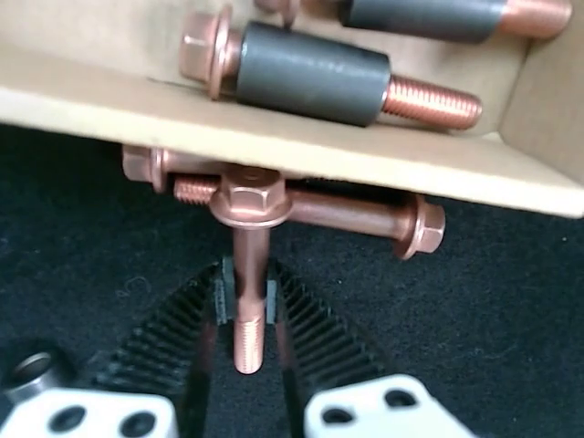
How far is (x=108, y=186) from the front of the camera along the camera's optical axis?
116mm

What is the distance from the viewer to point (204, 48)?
0.09 m

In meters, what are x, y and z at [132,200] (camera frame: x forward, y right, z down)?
(0.117, -0.043, -0.003)

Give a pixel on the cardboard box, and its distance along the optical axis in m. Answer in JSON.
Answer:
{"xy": [384, 166], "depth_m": 0.075}

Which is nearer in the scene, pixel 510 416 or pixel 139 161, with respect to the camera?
pixel 139 161

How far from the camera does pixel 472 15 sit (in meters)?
0.09

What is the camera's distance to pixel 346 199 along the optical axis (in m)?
0.11

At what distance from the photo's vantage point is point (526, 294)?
0.13m

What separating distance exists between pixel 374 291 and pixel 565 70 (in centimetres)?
7.6

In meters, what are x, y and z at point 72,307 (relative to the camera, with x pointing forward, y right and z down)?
(0.128, -0.065, 0.029)

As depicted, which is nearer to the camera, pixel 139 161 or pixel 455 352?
pixel 139 161

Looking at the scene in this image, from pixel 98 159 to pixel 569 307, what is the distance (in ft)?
0.50

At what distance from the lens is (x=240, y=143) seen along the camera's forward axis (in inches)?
2.87

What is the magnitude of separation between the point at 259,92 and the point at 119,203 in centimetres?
5.3

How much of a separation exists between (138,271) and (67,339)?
34mm

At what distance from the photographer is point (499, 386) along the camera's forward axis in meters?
0.14

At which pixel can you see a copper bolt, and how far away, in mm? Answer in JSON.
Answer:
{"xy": [249, 340], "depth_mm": 125}

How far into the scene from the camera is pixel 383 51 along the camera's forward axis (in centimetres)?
10.8
